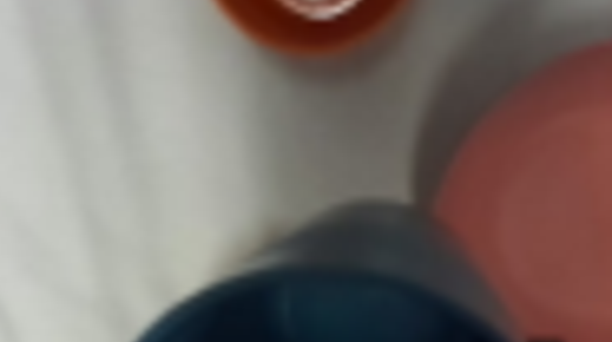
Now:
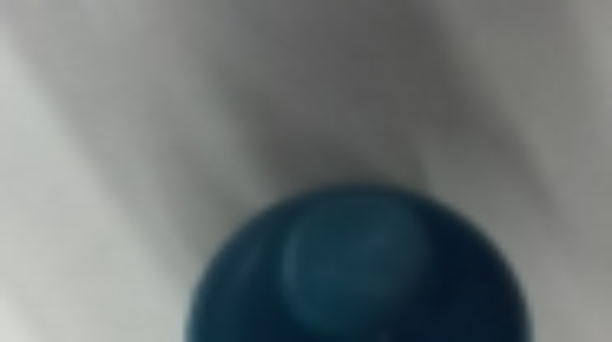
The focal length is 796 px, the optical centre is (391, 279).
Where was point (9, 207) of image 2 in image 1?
out of view
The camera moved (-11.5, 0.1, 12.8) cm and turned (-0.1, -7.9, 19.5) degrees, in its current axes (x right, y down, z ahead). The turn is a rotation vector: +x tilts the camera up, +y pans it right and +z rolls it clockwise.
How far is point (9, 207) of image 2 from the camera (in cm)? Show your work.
Match in image 1: out of view, so can't triangulate
Estimated depth ≈ 26.0 cm
